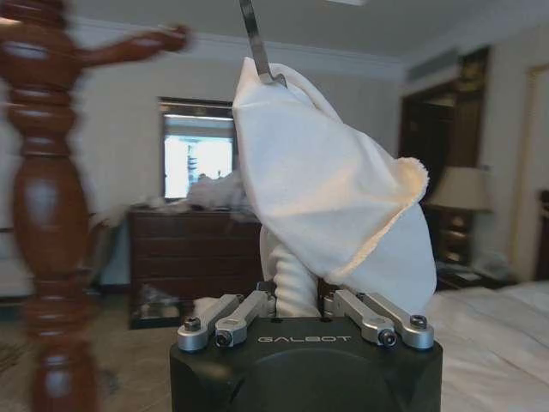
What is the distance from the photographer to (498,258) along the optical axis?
2.344m

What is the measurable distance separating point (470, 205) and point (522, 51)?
1.112 meters

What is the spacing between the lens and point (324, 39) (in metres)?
3.209

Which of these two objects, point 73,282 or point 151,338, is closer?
point 73,282

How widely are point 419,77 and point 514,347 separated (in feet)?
9.587

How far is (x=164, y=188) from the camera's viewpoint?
324.1 cm

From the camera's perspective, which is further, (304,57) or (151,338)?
(304,57)

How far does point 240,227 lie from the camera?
2994 mm

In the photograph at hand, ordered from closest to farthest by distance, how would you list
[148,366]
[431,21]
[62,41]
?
[62,41] < [148,366] < [431,21]

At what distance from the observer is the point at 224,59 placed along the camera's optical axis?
3.267 m

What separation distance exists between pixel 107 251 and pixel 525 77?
3.421 metres

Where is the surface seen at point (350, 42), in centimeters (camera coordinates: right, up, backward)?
(71.2, 162.2, -324.1)

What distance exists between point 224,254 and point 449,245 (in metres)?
1.836

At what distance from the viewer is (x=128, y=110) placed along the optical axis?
3.127m

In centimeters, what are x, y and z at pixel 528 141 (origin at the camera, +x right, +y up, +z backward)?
(169.2, 46.6, -224.9)

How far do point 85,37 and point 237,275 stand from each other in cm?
249.2

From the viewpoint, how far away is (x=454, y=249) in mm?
2558

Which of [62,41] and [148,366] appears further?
[148,366]

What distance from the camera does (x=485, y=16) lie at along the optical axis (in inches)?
102.78

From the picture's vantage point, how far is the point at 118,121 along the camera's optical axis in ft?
10.237

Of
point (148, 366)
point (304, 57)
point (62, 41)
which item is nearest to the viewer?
point (62, 41)

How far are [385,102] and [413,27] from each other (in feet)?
2.951

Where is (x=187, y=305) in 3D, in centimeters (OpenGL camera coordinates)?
(-77.6, -83.1, -293.9)
